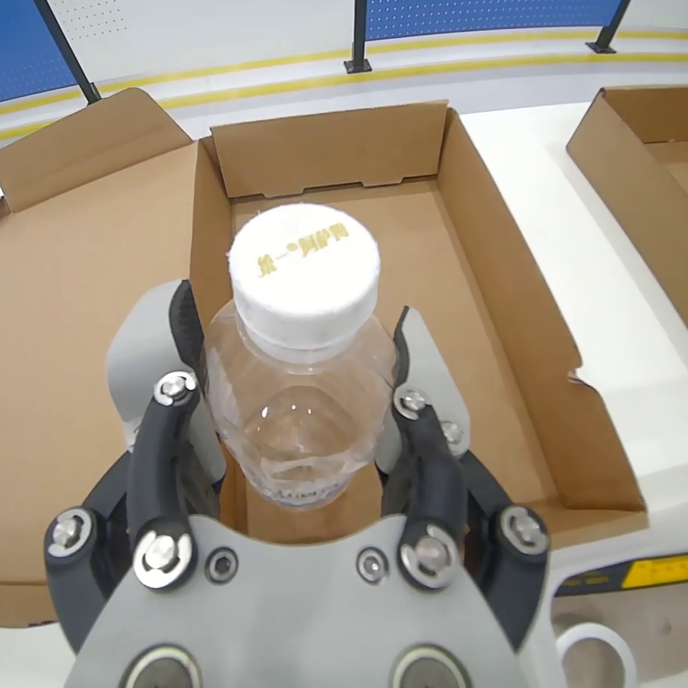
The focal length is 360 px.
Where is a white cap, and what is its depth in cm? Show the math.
Pixel: (303, 264)
Edges: (232, 281), (377, 281)
Size in the image = 377 − 232 = 145 px
True size ≈ 3.3 cm
Depth = focal length × true size ÷ size in the image = 360 × 3.3 ÷ 145 = 8.2 cm
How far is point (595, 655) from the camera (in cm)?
17.4
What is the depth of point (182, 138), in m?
0.29
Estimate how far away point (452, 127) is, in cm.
29.8
